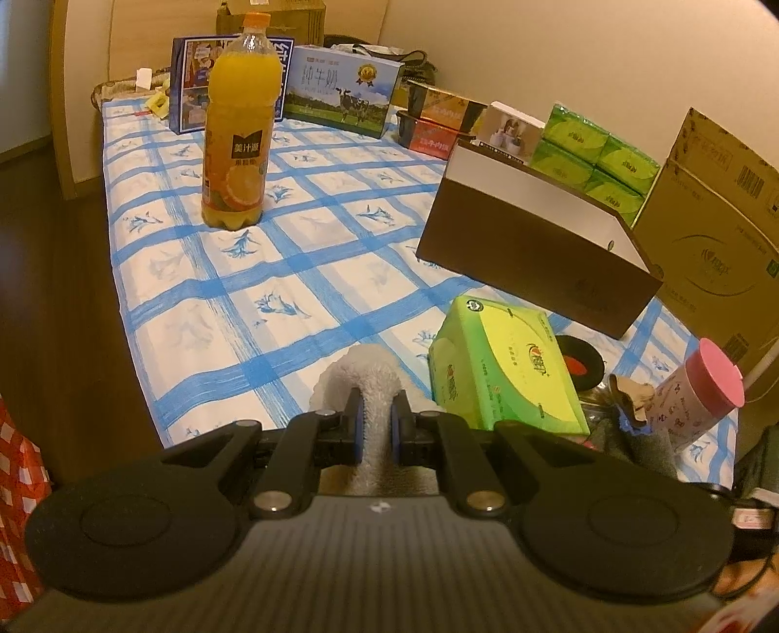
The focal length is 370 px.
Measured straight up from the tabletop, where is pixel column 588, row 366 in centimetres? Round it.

Approx. 4 cm

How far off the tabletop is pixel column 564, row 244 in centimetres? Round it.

Approx. 10 cm

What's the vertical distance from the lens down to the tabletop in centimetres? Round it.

Approx. 26 cm

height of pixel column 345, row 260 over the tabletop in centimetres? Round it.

Approx. 0 cm

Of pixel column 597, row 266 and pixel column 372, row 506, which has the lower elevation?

Pixel column 597, row 266

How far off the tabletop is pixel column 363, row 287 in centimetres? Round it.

Approx. 0 cm

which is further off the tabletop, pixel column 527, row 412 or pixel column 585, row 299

Pixel column 527, row 412

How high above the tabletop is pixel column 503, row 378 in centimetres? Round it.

Approx. 8 cm

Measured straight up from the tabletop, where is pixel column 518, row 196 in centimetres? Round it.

Approx. 6 cm

